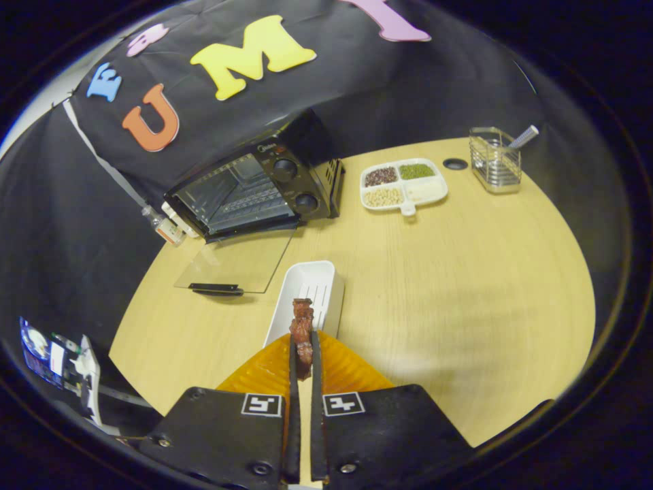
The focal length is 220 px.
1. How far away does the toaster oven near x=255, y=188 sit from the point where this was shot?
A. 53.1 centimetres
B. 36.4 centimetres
A.
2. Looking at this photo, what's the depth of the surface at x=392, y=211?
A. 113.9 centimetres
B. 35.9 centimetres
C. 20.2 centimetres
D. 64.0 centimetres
B.
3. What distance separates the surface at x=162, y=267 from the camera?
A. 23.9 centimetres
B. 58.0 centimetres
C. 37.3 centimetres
B.
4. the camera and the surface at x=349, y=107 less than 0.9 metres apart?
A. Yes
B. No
A.
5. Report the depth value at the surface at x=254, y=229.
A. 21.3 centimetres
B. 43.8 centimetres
B.
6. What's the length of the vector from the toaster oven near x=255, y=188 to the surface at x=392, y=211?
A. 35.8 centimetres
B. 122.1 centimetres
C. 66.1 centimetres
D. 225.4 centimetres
A.
